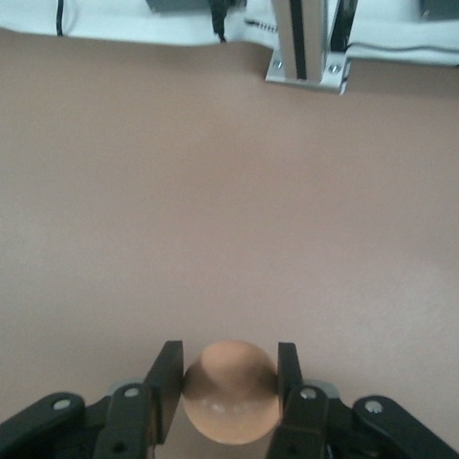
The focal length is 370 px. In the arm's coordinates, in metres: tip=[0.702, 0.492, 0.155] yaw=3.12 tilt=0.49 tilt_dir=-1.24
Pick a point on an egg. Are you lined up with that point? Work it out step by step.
Egg: at (229, 389)
Spot straight below the gripper: (232, 365)
Gap right in the picture ≈ 0.001 m
Gap up in the picture ≈ -0.009 m
Picture right, in the arm's axes = (cos(yaw), sin(yaw)) = (cos(3.12), sin(3.12)) = (-1.000, 0.022)
Picture up, in the arm's axes = (-sin(yaw), cos(yaw)) = (-0.022, -1.000)
Move = gap right * picture right + gap up * picture up = 0.001 * (-1.000, 0.022) + (-0.009) * (-0.022, -1.000) = (-0.001, 0.009) m
New position = tip + move = (0.702, 0.492) + (-0.001, 0.009) = (0.701, 0.501) m
Distance to move = sqrt((-0.001)^2 + 0.009^2) = 0.009 m
Lined up (within 0.02 m)? 0.009 < 0.02, so yes
